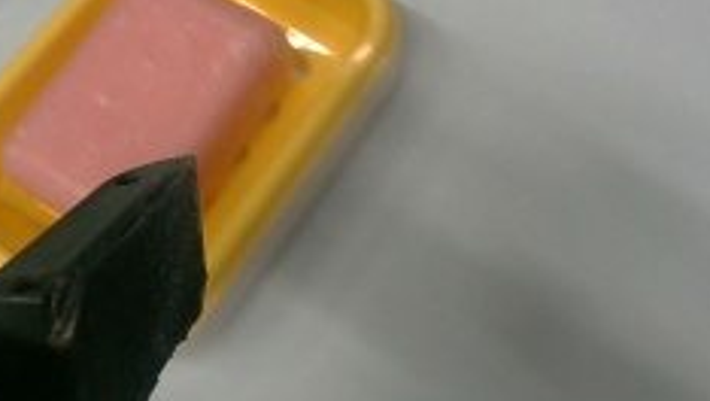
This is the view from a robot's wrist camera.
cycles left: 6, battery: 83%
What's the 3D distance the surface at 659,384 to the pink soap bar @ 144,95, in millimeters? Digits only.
167
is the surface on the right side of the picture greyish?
yes, it's grey
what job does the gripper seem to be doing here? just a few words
handling soap in a dish
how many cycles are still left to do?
there are 6 cycles left.
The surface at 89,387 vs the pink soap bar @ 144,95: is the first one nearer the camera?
yes
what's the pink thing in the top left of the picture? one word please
soap
